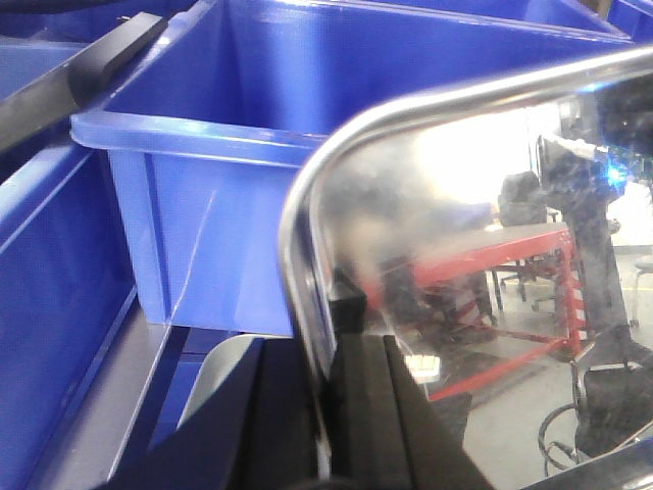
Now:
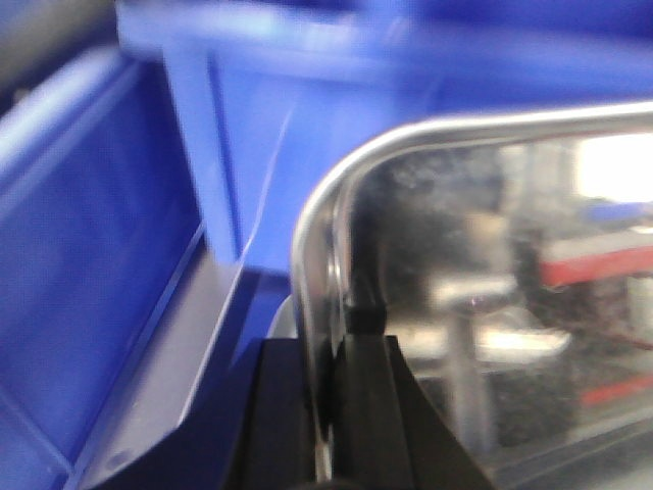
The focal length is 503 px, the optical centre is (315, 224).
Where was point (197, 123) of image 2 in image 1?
[134, 204]
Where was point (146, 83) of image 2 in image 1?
[92, 173]
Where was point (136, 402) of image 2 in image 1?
[75, 448]
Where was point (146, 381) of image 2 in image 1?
[84, 429]
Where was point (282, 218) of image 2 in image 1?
[206, 282]
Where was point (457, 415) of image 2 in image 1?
hidden
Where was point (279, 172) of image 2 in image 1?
[203, 243]
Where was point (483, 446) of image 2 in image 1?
hidden
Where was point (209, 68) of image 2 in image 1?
[146, 163]
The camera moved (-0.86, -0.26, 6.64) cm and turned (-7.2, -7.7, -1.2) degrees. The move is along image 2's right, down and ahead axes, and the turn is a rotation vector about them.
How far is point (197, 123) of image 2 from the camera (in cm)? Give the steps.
In image 1: (134, 204)
Lens distortion: small
Without the rotation = (134, 204) rotated by (7.2, 7.7, 1.2) degrees = (207, 139)
Disparity in y = 139 - 123 = 16 px
Pixels from centre = 139 - 224 = -85 px
Depth = (focal length * move down - pixels from centre * move ahead) / disparity = (503 * (-0.26) - (-85) * 6.64) / 16 = (-130.78 - (-564.4)) / 16 = 433.62 / 16 = 27.1 cm
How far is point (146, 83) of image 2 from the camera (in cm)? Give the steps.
In image 1: (92, 173)
Lens distortion: small
Without the rotation = (92, 173) rotated by (7.2, 7.7, 1.2) degrees = (167, 108)
Disparity in y = 108 - 83 = 25 px
Pixels from centre = 108 - 224 = -116 px
Depth = (focal length * move down - pixels from centre * move ahead) / disparity = (503 * (-0.26) - (-116) * 6.64) / 25 = (-130.78 - (-770.24)) / 25 = 639.46 / 25 = 25.6 cm
